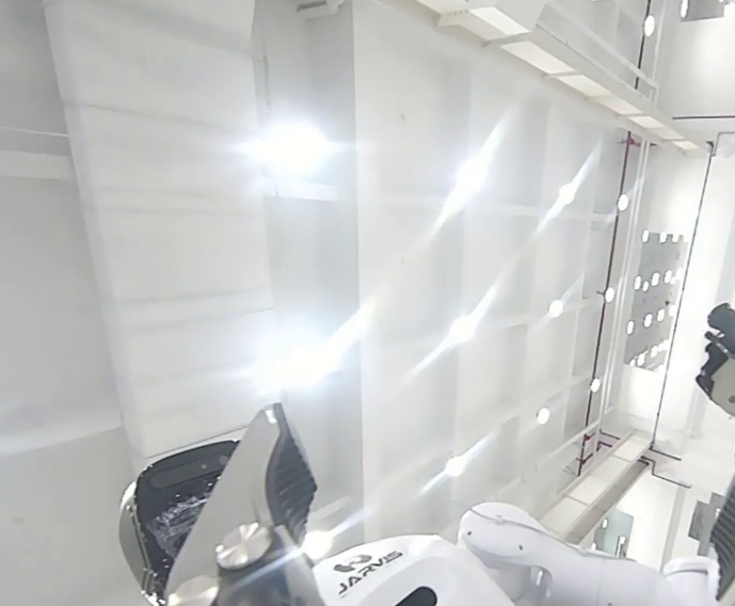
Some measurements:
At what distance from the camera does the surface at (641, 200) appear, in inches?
269.8
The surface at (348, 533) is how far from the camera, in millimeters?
4943
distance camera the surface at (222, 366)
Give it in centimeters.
474.9
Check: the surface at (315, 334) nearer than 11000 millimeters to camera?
Yes.
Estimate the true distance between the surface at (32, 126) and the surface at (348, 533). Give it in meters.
4.061
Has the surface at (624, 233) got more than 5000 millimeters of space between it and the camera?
Yes.
